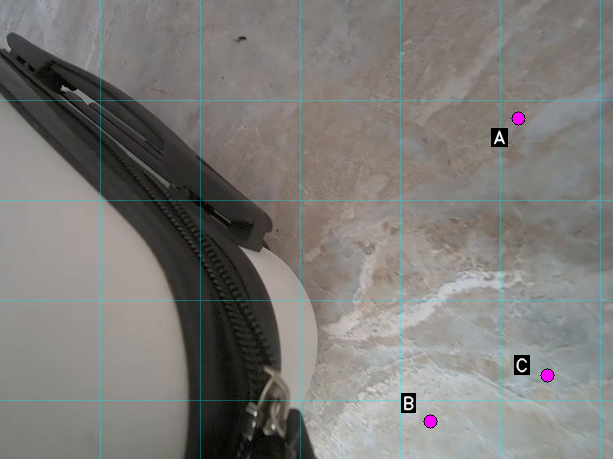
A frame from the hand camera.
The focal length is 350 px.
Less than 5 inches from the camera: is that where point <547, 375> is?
No.

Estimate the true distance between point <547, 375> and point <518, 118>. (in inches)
About 4.1 inches.

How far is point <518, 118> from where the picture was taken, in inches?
About 6.5 inches.

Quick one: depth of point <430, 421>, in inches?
About 6.5 inches.

